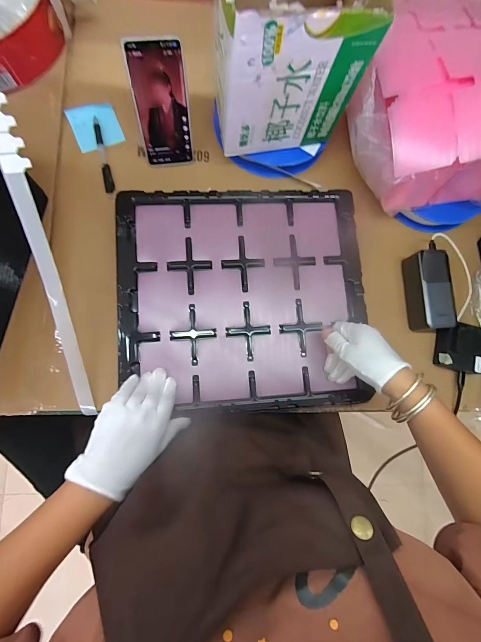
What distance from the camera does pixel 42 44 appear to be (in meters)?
0.506

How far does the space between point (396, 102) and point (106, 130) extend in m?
0.450

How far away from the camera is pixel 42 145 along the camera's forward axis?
52.4cm

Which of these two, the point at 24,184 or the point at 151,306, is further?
the point at 151,306

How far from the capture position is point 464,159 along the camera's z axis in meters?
0.408

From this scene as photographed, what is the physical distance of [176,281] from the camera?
0.468 metres

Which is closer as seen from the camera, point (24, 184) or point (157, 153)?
point (24, 184)

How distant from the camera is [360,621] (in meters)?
0.201

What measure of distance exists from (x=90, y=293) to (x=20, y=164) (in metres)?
0.185

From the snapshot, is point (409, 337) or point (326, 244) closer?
point (326, 244)

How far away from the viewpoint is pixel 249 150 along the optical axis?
0.503 m

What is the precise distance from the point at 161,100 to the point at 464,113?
40.9cm

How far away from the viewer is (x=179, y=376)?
447 mm

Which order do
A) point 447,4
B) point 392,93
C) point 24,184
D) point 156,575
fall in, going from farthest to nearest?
point 447,4 > point 392,93 > point 24,184 > point 156,575

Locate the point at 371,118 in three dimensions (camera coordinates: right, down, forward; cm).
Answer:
(17.3, -26.7, 41.1)

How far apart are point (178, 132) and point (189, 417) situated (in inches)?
17.25

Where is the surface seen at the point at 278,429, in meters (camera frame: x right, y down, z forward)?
(0.055, 0.157, 0.451)

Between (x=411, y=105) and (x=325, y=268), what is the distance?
0.234 metres

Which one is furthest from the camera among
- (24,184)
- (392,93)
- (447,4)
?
(447,4)

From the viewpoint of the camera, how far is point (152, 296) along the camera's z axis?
1.516ft

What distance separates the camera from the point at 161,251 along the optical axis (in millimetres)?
472

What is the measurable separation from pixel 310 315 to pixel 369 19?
352 mm

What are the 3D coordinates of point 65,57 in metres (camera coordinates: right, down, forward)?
(-0.304, -0.458, 0.540)
